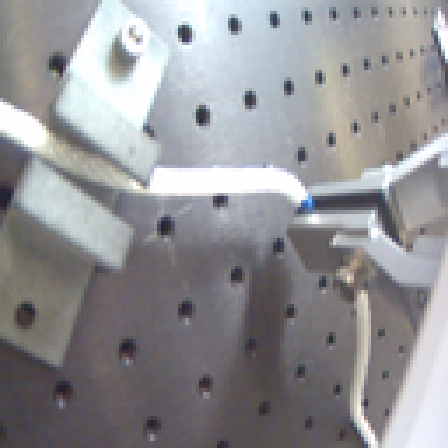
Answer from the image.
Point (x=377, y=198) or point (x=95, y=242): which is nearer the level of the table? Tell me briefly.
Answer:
It's point (x=95, y=242).
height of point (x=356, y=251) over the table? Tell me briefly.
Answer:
Its height is 0.055 m.
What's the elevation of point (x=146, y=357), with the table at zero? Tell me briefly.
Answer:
It's 0.000 m up.
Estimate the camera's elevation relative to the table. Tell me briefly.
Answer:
The camera is at 0.115 m.
